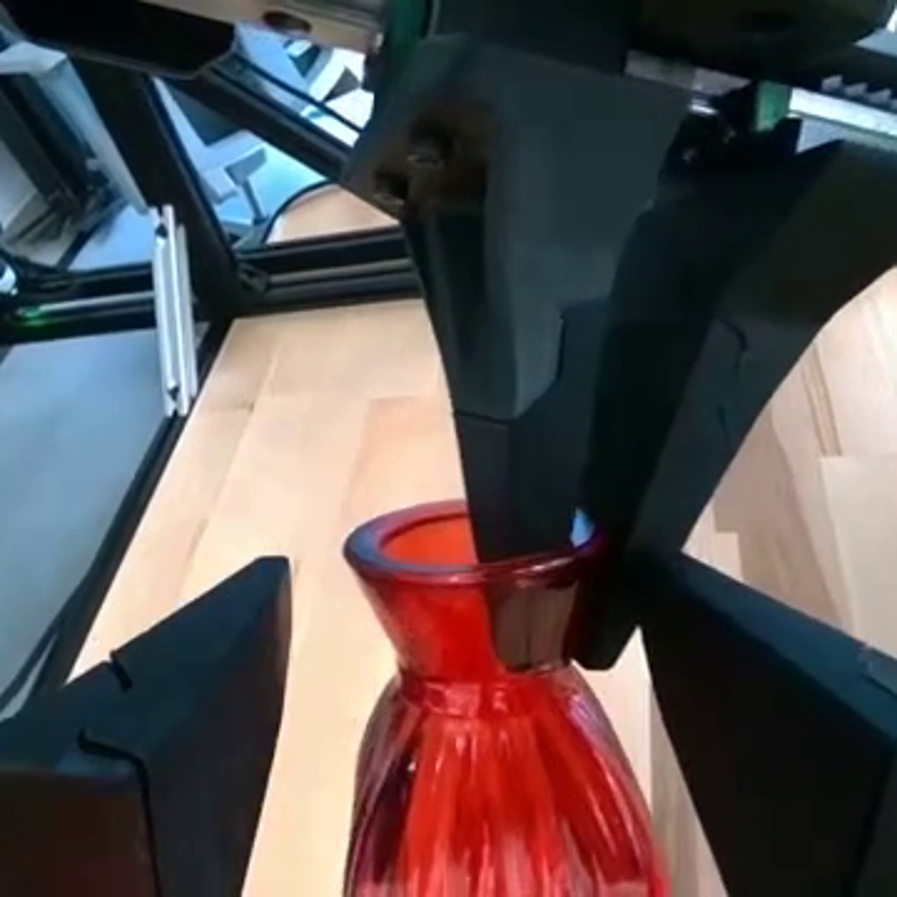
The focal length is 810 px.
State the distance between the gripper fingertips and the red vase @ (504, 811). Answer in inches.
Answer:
1.1 in
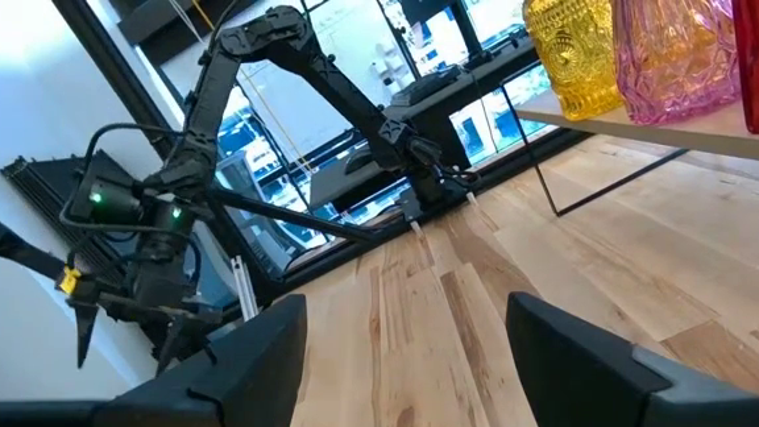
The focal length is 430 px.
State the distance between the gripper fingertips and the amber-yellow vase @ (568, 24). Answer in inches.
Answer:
11.9 in
